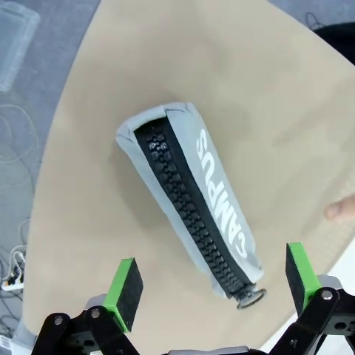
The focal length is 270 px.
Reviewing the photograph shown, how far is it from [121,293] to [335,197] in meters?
0.310

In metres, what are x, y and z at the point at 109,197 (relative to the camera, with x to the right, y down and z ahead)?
(-0.075, 0.022, 0.290)

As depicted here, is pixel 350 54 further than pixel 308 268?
Yes

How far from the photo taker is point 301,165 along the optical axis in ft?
0.955

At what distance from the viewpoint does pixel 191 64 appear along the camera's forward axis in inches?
9.58

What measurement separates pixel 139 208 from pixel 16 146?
43.97 inches

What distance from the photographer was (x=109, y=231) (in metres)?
0.307

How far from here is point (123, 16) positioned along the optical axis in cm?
22.0

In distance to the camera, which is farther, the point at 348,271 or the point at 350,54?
the point at 350,54

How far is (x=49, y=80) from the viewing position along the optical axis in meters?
1.042

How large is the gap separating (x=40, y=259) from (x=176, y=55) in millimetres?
302

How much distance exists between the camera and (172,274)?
338 mm

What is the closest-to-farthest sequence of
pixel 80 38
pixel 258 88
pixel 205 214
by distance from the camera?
pixel 205 214 → pixel 258 88 → pixel 80 38

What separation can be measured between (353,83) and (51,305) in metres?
0.519

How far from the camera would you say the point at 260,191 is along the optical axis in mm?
300

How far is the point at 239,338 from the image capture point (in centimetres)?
41.2

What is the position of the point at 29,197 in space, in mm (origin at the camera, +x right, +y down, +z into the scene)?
(-750, 100, 1220)

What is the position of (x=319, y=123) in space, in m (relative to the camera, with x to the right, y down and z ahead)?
(0.161, -0.062, 0.273)

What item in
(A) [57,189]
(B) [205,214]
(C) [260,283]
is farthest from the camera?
(C) [260,283]

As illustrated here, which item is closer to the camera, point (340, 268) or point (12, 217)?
point (340, 268)

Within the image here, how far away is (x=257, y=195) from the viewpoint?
302mm

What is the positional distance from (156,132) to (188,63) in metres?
0.097

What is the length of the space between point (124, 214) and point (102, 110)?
119 millimetres
